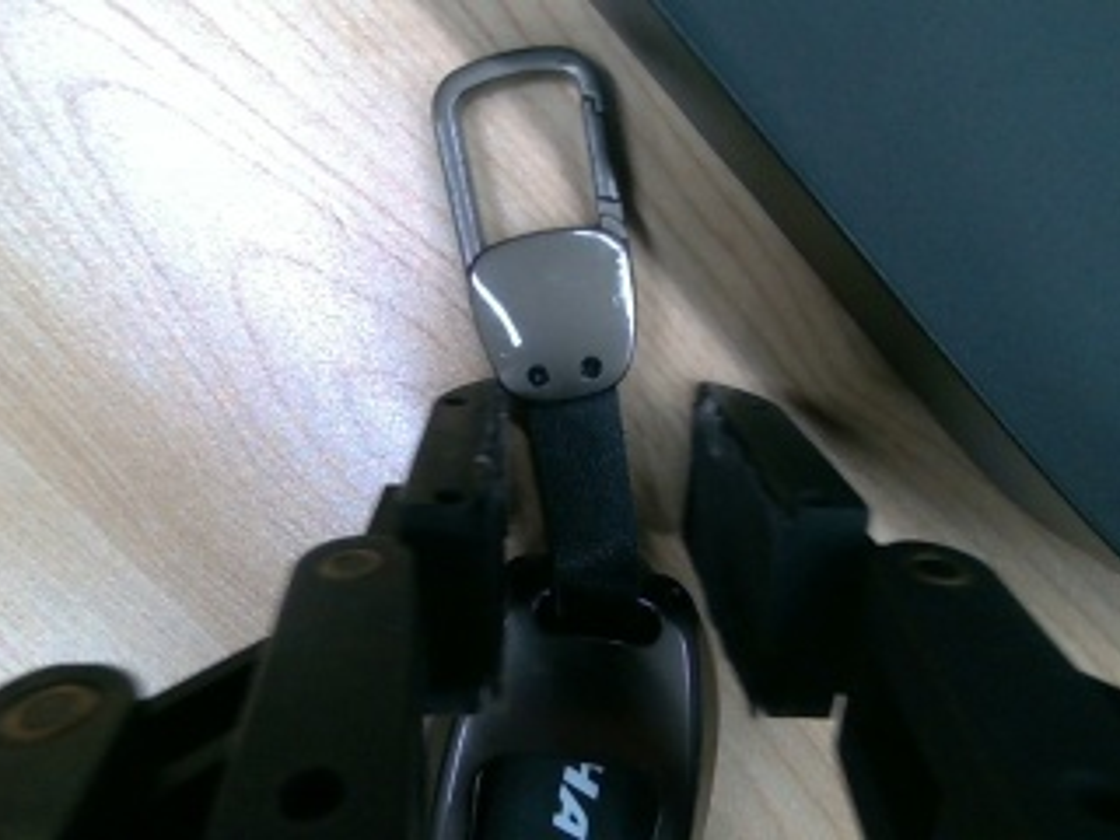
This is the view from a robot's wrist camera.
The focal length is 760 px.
### Which 3D move takes the key fob near <579, 761> to the silver carabiner clip near <551, 274>, stated as camera left/right, up/down and forward/back distances? Give it in centimeters.
left: 0.3 cm, up: 5.5 cm, back: 0.5 cm

### Does the silver carabiner clip come in narrower than 4 cm? Answer yes or no.
yes

